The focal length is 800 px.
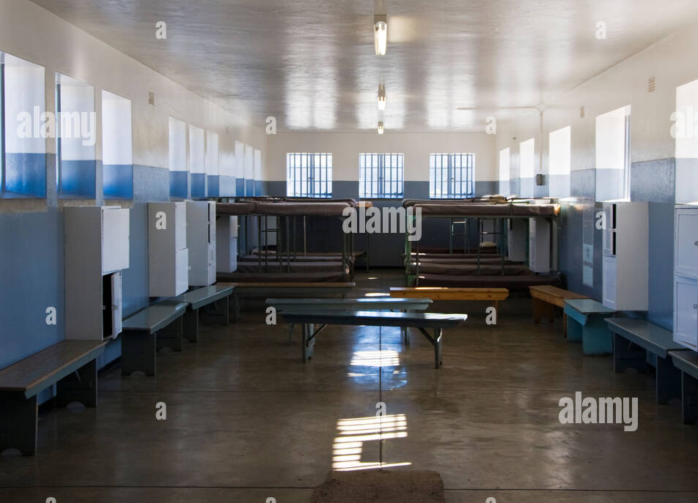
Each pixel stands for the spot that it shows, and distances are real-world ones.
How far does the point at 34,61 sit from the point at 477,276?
713cm

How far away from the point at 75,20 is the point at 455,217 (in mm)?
6463

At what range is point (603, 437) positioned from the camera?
575 centimetres

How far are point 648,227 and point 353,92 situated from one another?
5347 millimetres

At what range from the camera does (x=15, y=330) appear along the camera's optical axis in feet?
19.9

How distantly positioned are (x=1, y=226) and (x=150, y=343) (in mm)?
2391

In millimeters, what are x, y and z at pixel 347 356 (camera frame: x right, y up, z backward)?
(-10, -1162, -8916)

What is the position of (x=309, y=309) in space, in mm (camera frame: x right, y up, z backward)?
(-420, -625, -8693)

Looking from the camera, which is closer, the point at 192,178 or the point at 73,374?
the point at 73,374

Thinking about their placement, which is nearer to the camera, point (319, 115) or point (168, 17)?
point (168, 17)

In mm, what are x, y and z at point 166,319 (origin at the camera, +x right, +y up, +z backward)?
(-1873, -700, -8331)

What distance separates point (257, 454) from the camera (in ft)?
17.9

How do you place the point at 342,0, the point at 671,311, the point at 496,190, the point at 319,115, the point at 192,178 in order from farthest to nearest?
the point at 496,190 → the point at 319,115 → the point at 192,178 → the point at 671,311 → the point at 342,0

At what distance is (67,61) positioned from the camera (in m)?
7.03

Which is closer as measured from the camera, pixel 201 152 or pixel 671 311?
pixel 671 311

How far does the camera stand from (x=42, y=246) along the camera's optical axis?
655 cm

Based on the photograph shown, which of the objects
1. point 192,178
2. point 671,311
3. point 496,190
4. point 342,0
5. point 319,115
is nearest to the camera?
point 342,0

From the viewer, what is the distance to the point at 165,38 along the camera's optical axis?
783cm

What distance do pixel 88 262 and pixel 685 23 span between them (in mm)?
5572

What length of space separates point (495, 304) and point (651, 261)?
12.8ft

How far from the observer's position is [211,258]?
10.9 m

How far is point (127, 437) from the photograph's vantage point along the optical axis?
5864 mm

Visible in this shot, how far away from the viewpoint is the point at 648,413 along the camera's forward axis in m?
6.39
